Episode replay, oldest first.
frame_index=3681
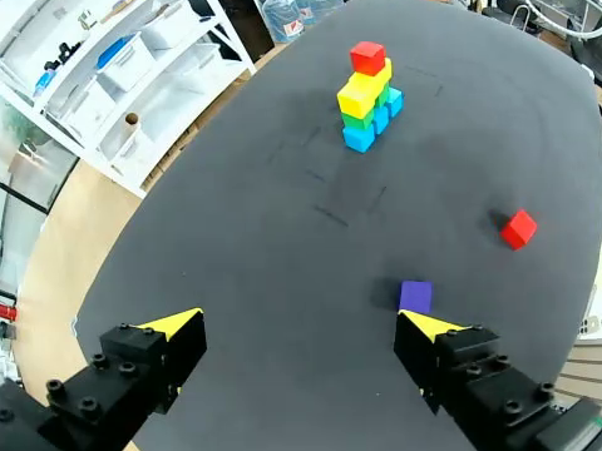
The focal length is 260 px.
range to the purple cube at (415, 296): 22.7 centimeters
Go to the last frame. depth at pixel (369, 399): 22.6 centimeters
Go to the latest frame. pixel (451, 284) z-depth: 24.5 centimeters
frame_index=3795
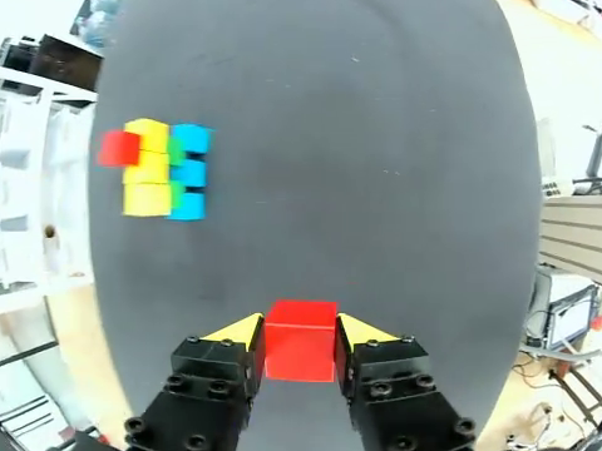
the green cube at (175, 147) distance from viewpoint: 24.9 centimeters
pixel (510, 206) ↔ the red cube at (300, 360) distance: 24.5 centimeters
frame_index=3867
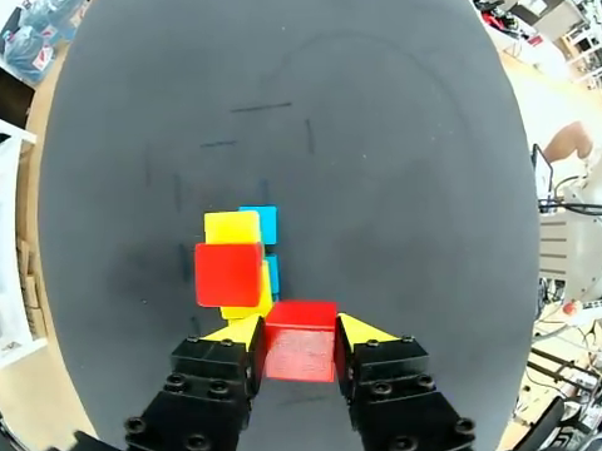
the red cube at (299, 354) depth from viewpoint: 10.2 centimeters
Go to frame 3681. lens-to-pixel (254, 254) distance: 32.4 centimeters
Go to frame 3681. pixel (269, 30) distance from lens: 163.4 centimeters
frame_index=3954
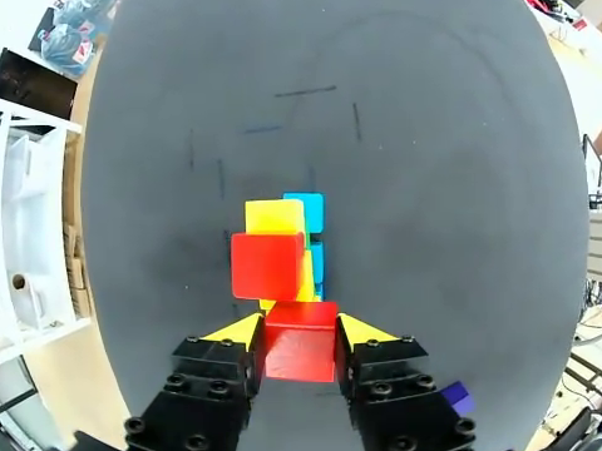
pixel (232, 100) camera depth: 23.4 centimeters
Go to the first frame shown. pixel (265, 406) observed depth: 24.9 centimeters
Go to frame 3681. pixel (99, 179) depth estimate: 177.7 centimeters
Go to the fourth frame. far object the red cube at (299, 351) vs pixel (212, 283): pixel (212, 283)
